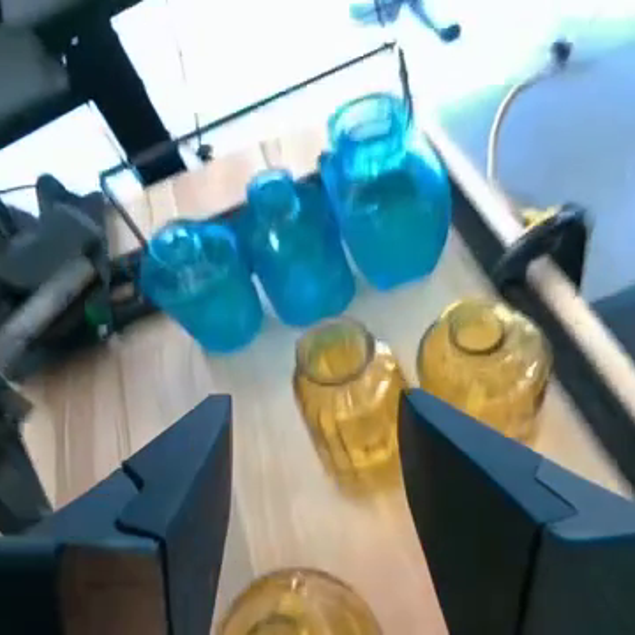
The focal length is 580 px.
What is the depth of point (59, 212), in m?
0.18
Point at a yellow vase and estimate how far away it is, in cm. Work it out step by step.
Pixel: (484, 346)
Edge pixels: (430, 328), (544, 391)
Span in the image = √((544 − 430)² + (391 − 328)²) = 130 px
Physical span ≈ 5.8 cm
Distance = focal length × physical span ÷ span in the image = 580 × 5.8 ÷ 130 = 25.9 cm
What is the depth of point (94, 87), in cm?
76.8
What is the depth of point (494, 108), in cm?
183.5
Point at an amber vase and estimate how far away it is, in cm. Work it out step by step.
Pixel: (350, 385)
Edge pixels: (299, 405), (404, 384)
Span in the image = √((404 − 299)² + (405 − 384)²) = 107 px
Physical span ≈ 5.1 cm
Distance = focal length × physical span ÷ span in the image = 580 × 5.1 ÷ 107 = 27.6 cm
